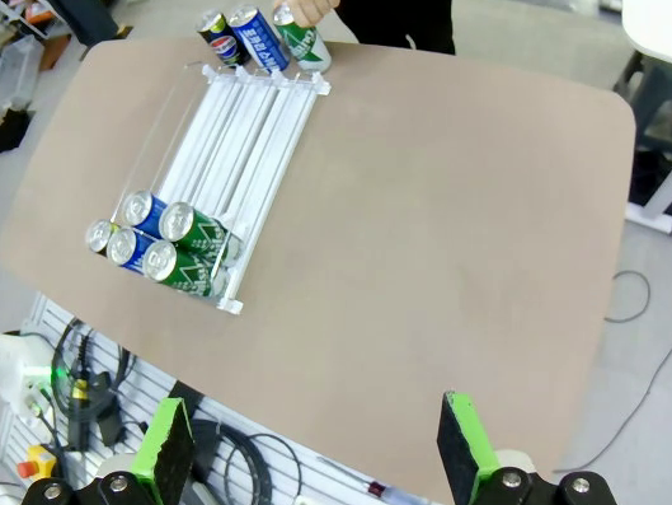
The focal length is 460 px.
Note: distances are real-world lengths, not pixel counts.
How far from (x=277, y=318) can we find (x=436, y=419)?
0.814ft

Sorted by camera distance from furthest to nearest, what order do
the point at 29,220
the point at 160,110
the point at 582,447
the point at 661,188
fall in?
the point at 582,447 > the point at 661,188 > the point at 29,220 > the point at 160,110

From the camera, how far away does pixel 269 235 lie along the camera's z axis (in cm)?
65.8

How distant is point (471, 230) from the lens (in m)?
0.57

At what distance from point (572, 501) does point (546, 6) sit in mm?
2049

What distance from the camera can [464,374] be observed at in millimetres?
527

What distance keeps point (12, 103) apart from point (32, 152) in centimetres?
45.1

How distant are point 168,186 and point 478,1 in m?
1.63

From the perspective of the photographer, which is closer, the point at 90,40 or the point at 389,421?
the point at 389,421

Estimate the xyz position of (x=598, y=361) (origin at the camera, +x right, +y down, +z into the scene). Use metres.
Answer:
(0.830, 0.340, 1.268)

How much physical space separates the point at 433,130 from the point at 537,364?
0.34 metres

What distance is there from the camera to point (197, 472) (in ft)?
2.40

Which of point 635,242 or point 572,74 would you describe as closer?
point 635,242

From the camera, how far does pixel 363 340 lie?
1.888 feet

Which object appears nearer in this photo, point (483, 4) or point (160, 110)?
point (160, 110)

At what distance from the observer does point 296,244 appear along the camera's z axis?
64.1 cm

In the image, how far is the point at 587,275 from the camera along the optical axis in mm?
510

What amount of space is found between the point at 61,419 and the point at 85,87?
76.2 centimetres

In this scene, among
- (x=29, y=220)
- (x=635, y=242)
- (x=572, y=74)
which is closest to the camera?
(x=29, y=220)

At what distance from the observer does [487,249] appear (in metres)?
0.56

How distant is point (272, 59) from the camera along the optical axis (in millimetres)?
709

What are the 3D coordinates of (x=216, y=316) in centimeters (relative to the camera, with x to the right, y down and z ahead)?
(-17.3, 9.2, 65.0)

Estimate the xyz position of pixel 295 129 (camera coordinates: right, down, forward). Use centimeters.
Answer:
(-6.2, -18.8, 68.9)
